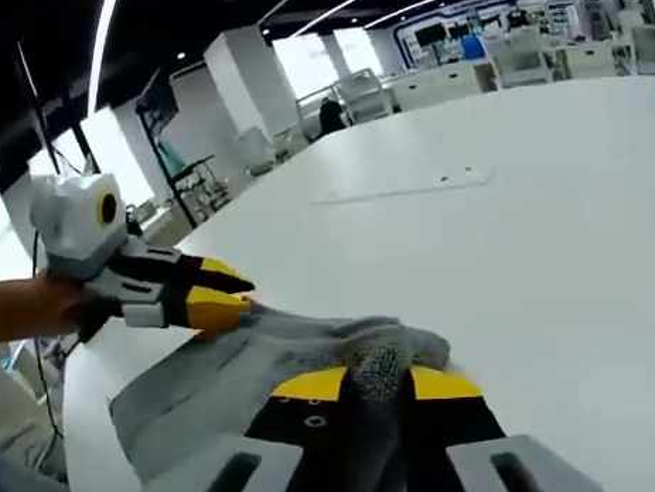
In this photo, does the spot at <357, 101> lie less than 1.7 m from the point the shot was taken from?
No
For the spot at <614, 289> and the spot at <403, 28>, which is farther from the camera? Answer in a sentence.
The spot at <403, 28> is further.
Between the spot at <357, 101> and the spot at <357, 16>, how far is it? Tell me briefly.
About 4.4 m apart.
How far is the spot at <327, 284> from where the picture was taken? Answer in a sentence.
The spot at <327, 284> sits about 0.3 m away.
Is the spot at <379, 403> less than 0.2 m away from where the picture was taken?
Yes
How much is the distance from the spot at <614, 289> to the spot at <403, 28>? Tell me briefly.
Around 6.9 m, point to point.
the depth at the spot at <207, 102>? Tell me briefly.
Approximately 4.7 m.
